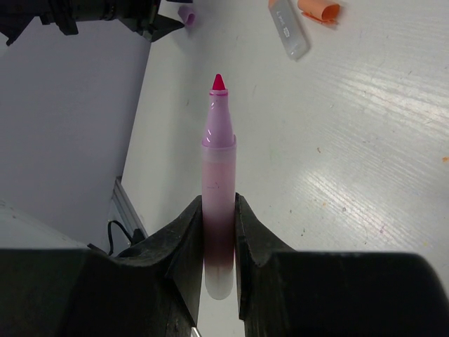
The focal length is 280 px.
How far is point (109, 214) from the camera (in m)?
0.810
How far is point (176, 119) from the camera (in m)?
0.518
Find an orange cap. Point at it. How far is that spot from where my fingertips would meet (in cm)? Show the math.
Where the fingertips would meet: pixel (220, 201), depth ≈ 14.9 cm
Orange cap: pixel (321, 10), depth ≈ 26.1 cm
Ahead = object depth - fingertip depth = 26.1 - 14.9 = 11.2 cm
Right of the fingertips ≈ 9.3 cm
Down from the fingertips ≈ -16.8 cm
Total distance = sqrt(ahead^2 + right^2 + down^2) = sqrt(11.2^2 + 9.3^2 + (-16.8)^2) = 22.2 cm
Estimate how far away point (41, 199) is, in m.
0.684
